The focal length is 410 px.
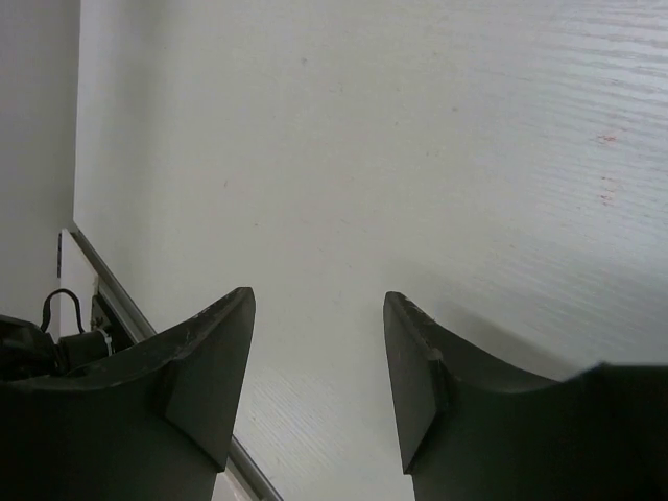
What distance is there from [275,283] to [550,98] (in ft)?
0.679

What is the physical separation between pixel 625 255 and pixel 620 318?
0.93 inches

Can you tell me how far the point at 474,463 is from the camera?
64mm

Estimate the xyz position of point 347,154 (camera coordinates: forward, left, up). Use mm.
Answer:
(241, -7, 60)

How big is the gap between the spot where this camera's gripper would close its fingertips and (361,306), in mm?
95

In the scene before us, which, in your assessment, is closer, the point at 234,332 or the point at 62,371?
the point at 234,332

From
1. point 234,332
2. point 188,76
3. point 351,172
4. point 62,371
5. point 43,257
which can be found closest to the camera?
point 234,332

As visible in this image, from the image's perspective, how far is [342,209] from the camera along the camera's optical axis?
24.6 centimetres

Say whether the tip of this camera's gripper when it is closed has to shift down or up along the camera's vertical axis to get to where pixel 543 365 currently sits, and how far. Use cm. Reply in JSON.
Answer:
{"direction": "down", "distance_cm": 2.9}

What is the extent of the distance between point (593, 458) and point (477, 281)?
0.157m

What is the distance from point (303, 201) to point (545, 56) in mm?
158

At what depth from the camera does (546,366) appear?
169mm

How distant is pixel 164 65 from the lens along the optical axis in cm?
40.7

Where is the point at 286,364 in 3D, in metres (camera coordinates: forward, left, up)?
(0.297, 0.035, -0.078)

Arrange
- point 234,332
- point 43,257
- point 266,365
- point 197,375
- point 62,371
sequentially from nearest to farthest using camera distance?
1. point 197,375
2. point 234,332
3. point 266,365
4. point 62,371
5. point 43,257

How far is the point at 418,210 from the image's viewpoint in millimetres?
209

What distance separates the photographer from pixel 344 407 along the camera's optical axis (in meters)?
0.257

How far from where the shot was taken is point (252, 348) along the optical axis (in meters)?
0.328

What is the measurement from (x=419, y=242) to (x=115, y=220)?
474 mm

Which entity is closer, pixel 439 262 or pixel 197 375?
pixel 197 375

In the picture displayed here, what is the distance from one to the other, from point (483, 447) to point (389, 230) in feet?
0.555

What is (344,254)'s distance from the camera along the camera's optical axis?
248 mm

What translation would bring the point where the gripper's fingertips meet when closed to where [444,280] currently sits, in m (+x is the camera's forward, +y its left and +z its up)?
(0.052, -0.060, 0.005)

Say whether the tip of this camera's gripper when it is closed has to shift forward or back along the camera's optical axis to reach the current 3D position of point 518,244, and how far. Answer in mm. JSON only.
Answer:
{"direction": "forward", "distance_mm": 25}

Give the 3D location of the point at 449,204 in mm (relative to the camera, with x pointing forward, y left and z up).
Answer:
(196, -55, 25)

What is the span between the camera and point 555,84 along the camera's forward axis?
0.524ft

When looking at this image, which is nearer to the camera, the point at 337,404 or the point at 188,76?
the point at 337,404
